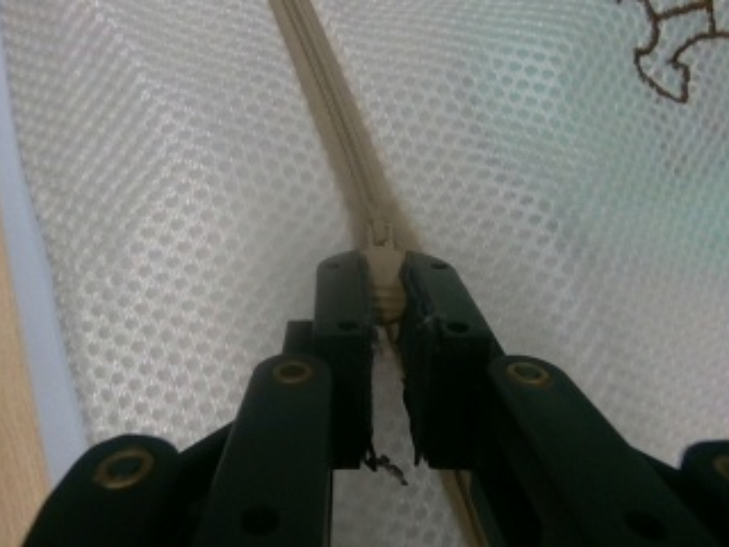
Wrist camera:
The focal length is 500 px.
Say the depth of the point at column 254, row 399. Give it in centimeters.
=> About 6.4 cm.
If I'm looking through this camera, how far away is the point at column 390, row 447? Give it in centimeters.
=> About 10.1 cm.
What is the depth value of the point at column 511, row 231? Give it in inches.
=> About 5.3 in.
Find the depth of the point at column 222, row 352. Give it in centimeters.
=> About 10.8 cm.
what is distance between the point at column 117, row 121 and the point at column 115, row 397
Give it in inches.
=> About 3.0 in.
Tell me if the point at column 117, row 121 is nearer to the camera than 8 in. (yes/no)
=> Yes.
